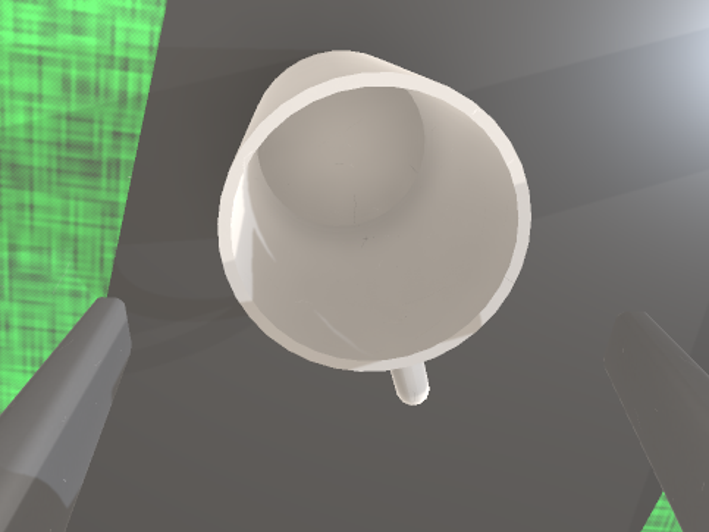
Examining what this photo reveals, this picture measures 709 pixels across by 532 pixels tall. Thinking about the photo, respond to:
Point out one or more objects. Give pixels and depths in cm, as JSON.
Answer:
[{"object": "mug", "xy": [372, 216], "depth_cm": 26.2}]

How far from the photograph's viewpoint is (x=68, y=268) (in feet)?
0.863

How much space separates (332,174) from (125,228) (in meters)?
0.090

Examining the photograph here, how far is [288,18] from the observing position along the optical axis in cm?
23.5

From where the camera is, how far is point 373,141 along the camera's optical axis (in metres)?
0.251

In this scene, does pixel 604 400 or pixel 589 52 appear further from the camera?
pixel 604 400

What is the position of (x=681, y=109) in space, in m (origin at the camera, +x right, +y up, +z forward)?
(0.132, 0.064, 0.262)

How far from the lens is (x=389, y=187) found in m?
0.258

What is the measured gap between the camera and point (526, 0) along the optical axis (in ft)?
0.790

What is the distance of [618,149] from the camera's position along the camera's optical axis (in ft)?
0.872

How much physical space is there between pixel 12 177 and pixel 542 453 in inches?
10.69

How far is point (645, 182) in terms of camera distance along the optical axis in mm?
272

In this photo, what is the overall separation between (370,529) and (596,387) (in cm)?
13.1

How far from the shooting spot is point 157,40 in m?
0.233

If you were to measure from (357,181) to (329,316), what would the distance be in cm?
9.1

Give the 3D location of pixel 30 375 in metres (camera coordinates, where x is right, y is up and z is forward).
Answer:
(-0.147, -0.049, 0.280)
